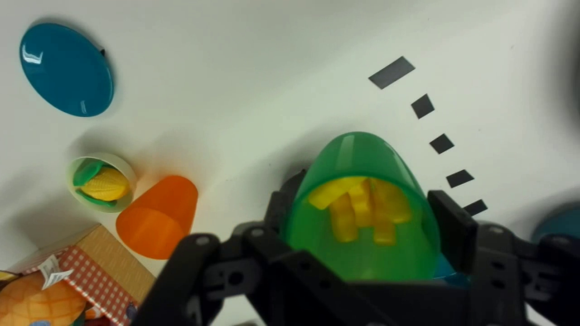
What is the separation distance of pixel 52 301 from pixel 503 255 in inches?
18.02

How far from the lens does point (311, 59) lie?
0.322 m

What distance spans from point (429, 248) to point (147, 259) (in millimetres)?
449

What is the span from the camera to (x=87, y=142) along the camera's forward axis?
1.308 feet

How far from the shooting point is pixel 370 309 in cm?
7.5

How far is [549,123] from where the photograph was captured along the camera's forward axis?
336mm

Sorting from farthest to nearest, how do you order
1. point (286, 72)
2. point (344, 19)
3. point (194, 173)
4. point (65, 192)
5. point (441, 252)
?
point (65, 192)
point (194, 173)
point (286, 72)
point (344, 19)
point (441, 252)

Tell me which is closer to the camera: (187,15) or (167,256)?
(187,15)

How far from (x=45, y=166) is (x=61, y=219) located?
3.69 inches

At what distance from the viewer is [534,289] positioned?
0.114 metres

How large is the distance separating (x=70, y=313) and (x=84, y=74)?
27.9 centimetres

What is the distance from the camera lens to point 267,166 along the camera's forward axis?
39.6 cm

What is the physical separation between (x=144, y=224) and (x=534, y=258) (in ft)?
1.166

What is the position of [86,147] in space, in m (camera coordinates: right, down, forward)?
(-0.248, -0.019, 0.403)

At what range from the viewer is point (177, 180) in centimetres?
40.2

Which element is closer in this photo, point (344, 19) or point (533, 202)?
point (344, 19)

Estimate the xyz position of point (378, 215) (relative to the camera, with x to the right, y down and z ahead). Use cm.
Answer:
(5.0, 3.0, 19.2)

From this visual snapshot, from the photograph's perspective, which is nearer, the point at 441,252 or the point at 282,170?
the point at 441,252

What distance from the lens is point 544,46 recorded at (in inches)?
11.74

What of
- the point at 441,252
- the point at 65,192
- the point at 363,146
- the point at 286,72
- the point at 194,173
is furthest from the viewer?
the point at 65,192

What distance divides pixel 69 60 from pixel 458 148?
1.368 feet

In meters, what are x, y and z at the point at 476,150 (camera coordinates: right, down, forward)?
(0.200, -0.015, 0.359)

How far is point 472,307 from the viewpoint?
7.7 centimetres
